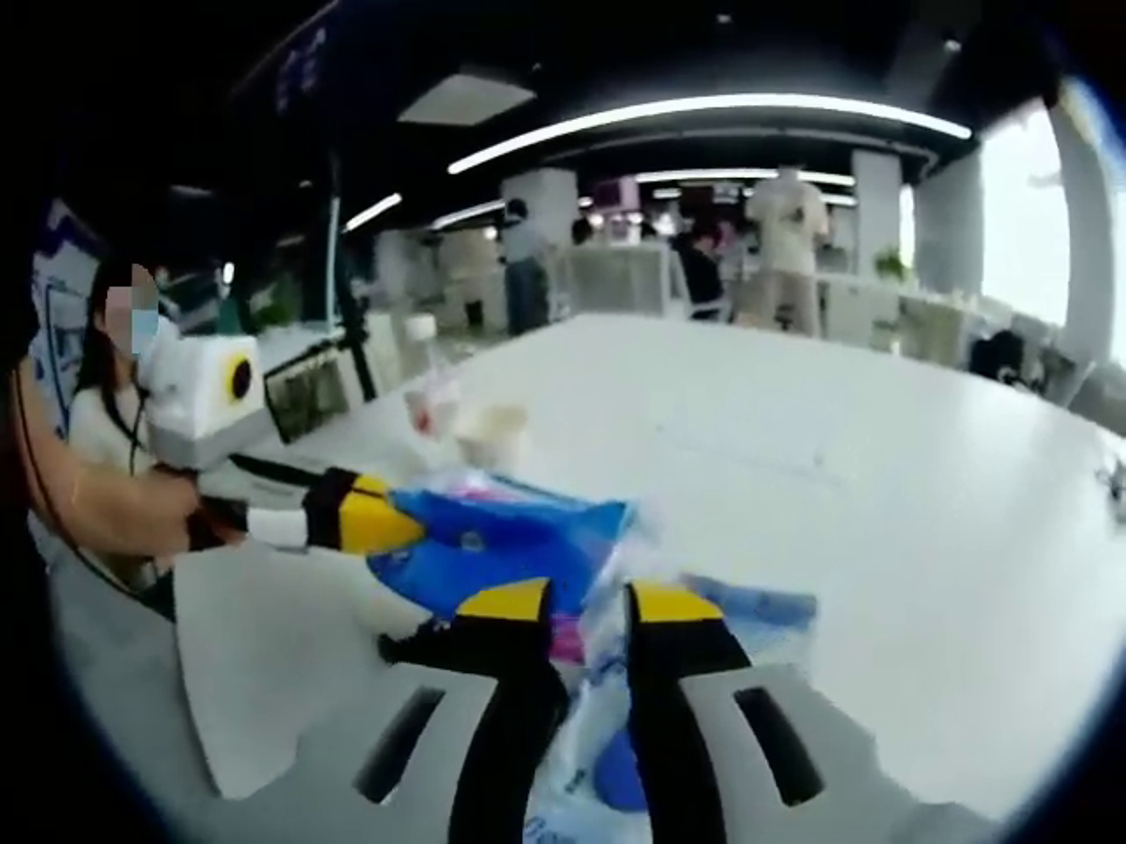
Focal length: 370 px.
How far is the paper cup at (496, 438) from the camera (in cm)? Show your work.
Actual size ≈ 6.2 cm
Edges: (454, 438), (525, 438)
Size in pixels = 525 - 454 = 71 px
Depth = focal length * actual size / size in pixels = 370 * 6.2 / 71 = 32.3 cm
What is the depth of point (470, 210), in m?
5.156
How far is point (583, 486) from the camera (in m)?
0.365
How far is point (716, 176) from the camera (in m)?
4.430
